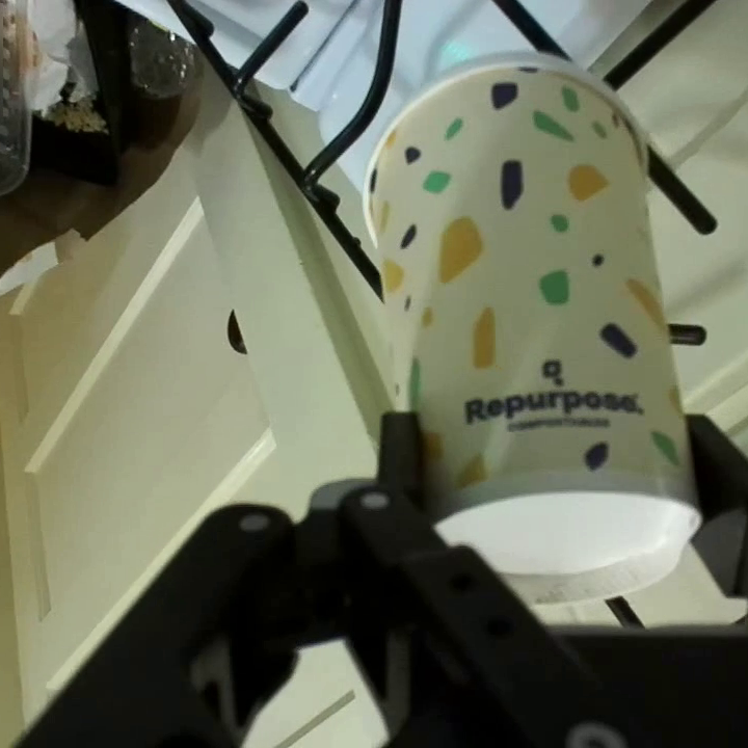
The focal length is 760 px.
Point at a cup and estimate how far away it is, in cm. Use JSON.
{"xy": [525, 281], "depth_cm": 15.5}
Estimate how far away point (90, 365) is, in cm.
124.3
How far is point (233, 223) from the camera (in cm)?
66.3
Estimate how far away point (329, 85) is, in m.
0.474
